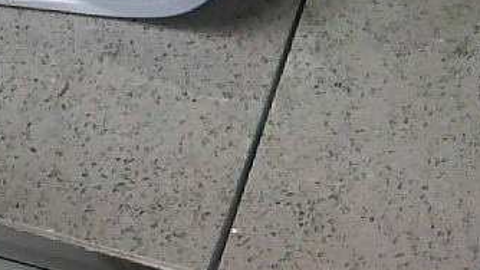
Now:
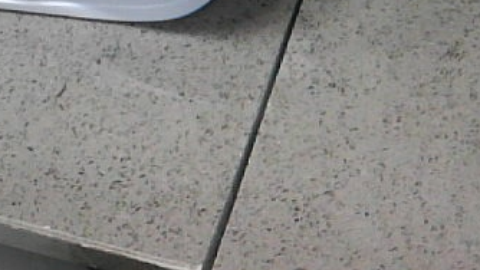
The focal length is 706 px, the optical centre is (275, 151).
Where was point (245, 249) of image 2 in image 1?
[249, 254]
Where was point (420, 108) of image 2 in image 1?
[427, 109]
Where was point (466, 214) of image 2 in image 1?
[473, 220]
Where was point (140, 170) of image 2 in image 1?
[143, 172]
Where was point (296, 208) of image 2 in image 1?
[301, 213]
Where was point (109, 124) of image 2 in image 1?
[112, 124]
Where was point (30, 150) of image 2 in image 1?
[33, 151]
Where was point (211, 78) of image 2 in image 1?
[215, 77]
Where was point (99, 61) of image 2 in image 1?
[102, 58]
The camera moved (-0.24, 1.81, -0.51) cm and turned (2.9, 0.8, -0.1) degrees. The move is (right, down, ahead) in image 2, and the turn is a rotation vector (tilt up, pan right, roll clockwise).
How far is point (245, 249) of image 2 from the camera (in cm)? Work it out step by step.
Match in image 1: (249, 254)
Lens distortion: small
With the camera's turn undone = (249, 254) rotated by (-2.9, -0.8, 0.1) degrees = (239, 291)
Disparity in y = 291 - 249 = 42 px
Pixels from centre = 291 - 151 = 140 px
Depth = (focal length * move down - pixels from centre * move ahead) / disparity = (706 * 1.81 - 140 * (-0.51)) / 42 = (1277.86 - (-71.4)) / 42 = 1349.26 / 42 = 32.1 cm
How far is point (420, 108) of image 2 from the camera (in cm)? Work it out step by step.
Match in image 1: (427, 109)
Lens distortion: small
With the camera's turn undone = (427, 109) rotated by (-2.9, -0.8, 0.1) degrees = (417, 145)
Disparity in y = 145 - 108 = 37 px
Pixels from centre = 145 - 151 = -6 px
Depth = (focal length * move down - pixels from centre * move ahead) / disparity = (706 * 1.81 - (-6) * (-0.51)) / 37 = (1277.86 - 3.06) / 37 = 1274.8 / 37 = 34.5 cm
